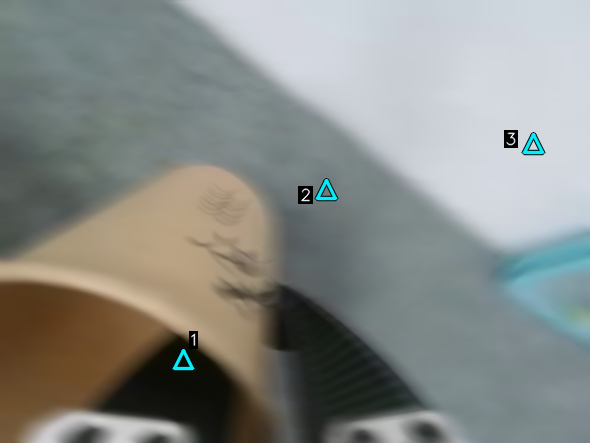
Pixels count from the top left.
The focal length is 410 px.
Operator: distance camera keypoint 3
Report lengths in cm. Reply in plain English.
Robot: The camera is 28.2 cm from keypoint 3.
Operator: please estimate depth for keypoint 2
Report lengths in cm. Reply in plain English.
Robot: It's roughly 28.8 cm from the lens.
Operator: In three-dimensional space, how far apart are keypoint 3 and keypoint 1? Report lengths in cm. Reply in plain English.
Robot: Somewhere around 27.5 cm.
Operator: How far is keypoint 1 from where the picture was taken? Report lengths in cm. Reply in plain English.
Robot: 9.5 cm or so.
